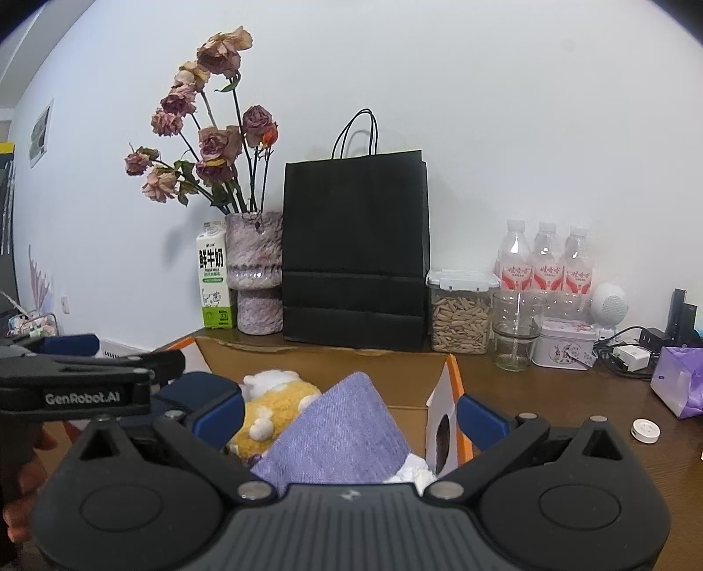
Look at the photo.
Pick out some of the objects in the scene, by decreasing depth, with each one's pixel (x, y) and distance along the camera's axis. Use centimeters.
milk carton: [218, 302], 67.0 cm
dried flower: [137, 163], 53.3 cm
black paper bag: [356, 238], 52.9 cm
clear plastic bottle: [513, 267], 50.7 cm
clear plastic container: [461, 301], 50.0 cm
dried flower: [159, 186], 49.7 cm
clear plastic bottle: [548, 268], 49.5 cm
dried flower: [216, 170], 48.2 cm
dried flower: [163, 123], 47.9 cm
clear plastic bottle: [577, 263], 47.7 cm
dried flower: [256, 121], 45.1 cm
dried flower: [215, 143], 45.0 cm
dried flower: [190, 73], 42.0 cm
dried flower: [180, 100], 40.0 cm
cardboard box: [421, 391], 35.8 cm
yellow plush toy: [274, 399], 28.6 cm
purple cloth: [348, 435], 24.1 cm

